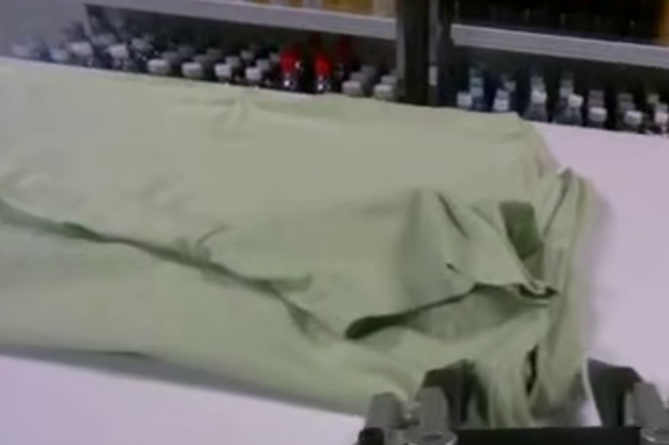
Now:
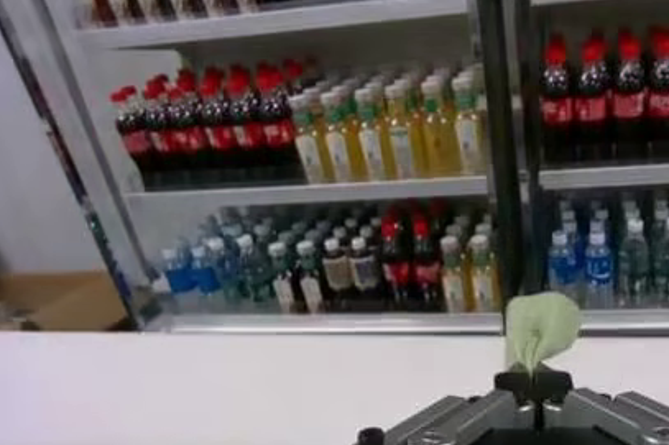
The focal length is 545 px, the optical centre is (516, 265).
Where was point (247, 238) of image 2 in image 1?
[121, 49]
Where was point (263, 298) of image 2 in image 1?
hidden
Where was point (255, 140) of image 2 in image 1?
out of view
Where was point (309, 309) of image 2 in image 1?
hidden
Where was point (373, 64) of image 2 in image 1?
out of view
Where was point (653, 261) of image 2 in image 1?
hidden
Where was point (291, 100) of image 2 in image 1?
out of view
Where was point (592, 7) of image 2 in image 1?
out of view
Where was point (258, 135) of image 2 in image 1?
out of view
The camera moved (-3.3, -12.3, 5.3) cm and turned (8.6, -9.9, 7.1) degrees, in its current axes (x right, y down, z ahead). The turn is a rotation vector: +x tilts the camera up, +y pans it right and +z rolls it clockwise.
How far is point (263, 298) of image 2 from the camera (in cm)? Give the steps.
In image 1: hidden, so can't triangulate
Depth ~ 137.1 cm
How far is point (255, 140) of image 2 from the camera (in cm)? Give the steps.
In image 1: out of view, so can't triangulate
Depth ~ 120.9 cm
